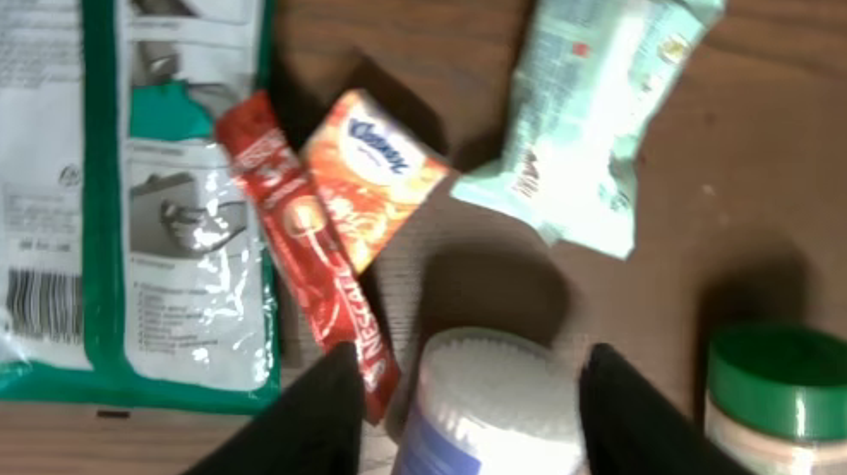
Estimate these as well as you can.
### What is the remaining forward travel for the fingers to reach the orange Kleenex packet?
13.5 cm more.

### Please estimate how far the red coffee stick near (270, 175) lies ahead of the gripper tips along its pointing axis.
Estimated 11.7 cm.

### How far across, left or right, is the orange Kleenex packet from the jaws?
3.6 cm to the left or so.

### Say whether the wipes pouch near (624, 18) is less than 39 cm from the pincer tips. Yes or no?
Yes

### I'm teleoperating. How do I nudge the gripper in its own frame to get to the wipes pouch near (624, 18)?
Shift 6.4 cm to the right, 3.0 cm up and 15.9 cm forward.

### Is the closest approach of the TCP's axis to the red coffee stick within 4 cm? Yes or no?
No

